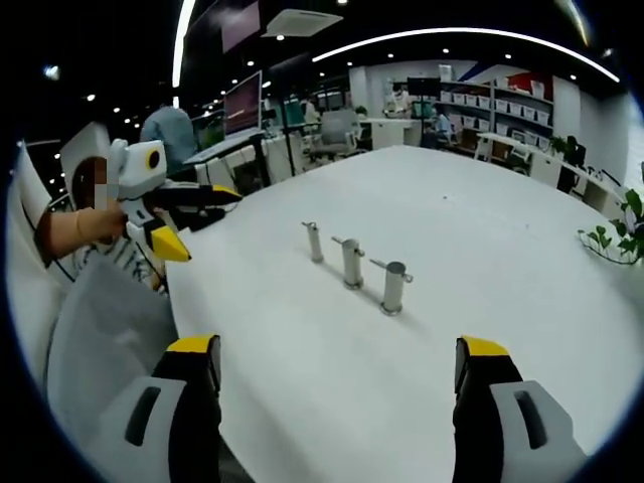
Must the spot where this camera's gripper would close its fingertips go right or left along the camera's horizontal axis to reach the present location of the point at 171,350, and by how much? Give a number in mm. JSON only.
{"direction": "left", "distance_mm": 77}

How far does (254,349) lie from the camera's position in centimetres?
20.7

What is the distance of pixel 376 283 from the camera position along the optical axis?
273mm

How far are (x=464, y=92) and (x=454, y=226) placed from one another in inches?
211.04

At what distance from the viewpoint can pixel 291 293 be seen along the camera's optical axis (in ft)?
0.902

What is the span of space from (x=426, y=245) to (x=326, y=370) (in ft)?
0.806

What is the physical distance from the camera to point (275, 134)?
2204mm

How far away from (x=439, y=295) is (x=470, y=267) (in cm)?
8.2

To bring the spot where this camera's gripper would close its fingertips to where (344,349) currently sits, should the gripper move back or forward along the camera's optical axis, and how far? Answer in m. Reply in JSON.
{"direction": "forward", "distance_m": 0.076}

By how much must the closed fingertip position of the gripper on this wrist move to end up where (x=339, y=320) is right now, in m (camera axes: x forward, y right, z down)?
(0.107, 0.004, 0.023)

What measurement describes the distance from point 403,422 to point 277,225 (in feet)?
1.308

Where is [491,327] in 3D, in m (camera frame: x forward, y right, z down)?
(0.185, 0.185, 0.095)

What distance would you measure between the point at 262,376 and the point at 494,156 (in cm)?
514.5

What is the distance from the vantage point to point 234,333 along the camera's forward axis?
0.740 ft

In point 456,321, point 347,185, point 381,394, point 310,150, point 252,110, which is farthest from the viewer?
point 310,150

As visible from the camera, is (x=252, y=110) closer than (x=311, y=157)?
Yes

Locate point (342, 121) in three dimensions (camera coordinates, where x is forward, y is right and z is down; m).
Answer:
(2.661, 0.142, -1.771)

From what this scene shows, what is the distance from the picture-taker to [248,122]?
66.4 centimetres

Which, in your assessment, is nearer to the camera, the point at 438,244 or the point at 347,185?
the point at 438,244

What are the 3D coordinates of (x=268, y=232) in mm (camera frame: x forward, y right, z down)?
(411, -128, -26)

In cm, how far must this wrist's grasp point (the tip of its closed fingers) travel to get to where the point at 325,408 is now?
8.8

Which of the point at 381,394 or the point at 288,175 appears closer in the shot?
the point at 381,394

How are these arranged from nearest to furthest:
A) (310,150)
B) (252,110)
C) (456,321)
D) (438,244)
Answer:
1. (456,321)
2. (438,244)
3. (252,110)
4. (310,150)

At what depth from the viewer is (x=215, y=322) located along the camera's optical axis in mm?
240

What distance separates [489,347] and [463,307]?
16.6 centimetres

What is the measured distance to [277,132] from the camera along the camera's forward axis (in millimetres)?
2213

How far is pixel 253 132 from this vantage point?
659 mm
